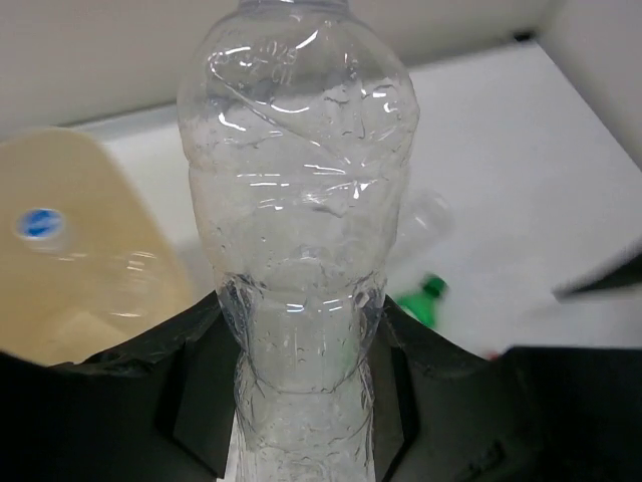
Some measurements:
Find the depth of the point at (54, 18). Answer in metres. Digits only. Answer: 0.474
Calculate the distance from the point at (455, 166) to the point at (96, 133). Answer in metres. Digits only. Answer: 0.552
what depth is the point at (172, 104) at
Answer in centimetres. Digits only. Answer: 62.6
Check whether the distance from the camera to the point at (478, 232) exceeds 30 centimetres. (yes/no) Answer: yes
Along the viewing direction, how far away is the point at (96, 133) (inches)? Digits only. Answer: 23.1
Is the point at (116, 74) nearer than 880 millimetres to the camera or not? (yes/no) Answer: yes
